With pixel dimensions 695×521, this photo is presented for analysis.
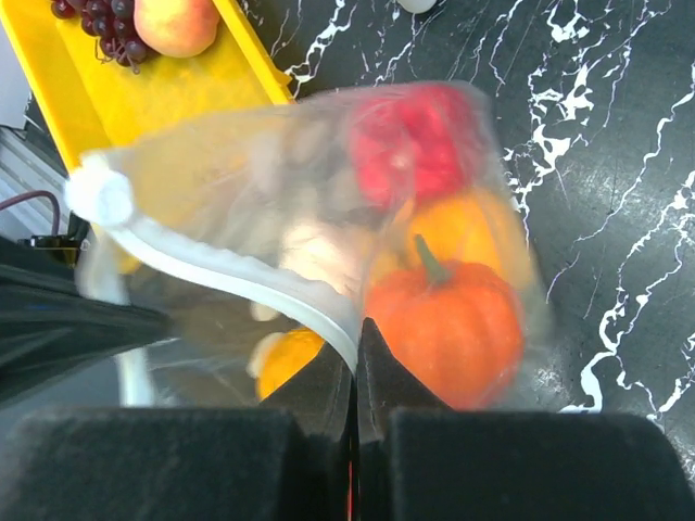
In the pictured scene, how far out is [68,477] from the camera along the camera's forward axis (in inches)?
1.26

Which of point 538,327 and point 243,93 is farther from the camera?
point 243,93

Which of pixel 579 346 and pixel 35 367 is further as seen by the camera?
pixel 579 346

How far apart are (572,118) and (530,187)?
0.183 feet

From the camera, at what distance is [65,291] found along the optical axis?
6.98 inches

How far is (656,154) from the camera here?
1.018 ft

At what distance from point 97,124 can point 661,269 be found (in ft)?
1.875

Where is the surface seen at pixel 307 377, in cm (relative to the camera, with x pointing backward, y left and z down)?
(-9.6, 0.8, 2.4)

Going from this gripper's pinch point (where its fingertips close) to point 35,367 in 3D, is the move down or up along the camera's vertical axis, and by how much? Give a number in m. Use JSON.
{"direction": "down", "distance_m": 0.022}

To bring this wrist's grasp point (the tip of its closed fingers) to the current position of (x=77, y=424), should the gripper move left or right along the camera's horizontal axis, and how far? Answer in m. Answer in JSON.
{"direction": "left", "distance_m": 0.022}

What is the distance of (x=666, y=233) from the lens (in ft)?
1.014

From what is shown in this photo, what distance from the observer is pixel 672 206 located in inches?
12.08

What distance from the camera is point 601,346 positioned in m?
0.328

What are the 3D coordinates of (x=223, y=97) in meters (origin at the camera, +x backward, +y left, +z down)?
(-0.472, 0.123, -0.162)

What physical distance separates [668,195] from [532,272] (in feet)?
0.334

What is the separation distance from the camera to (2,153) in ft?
2.149

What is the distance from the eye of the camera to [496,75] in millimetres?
357

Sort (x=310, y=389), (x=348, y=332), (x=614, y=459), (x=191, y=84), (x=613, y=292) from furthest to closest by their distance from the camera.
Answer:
(x=191, y=84) > (x=613, y=292) > (x=348, y=332) > (x=310, y=389) > (x=614, y=459)

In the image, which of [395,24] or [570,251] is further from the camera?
[395,24]

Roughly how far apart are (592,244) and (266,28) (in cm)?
35.0

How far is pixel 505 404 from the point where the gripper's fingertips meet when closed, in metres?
0.257

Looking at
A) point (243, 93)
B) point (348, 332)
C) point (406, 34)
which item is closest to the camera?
point (348, 332)

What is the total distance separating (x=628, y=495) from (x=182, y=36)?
0.478 metres

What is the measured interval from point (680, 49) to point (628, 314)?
18.0cm

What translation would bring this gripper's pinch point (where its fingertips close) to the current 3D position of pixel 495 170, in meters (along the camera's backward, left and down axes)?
(-0.210, -0.111, -0.089)

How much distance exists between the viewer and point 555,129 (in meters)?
0.339

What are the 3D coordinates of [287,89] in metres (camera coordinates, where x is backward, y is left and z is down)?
(-0.441, 0.056, -0.159)
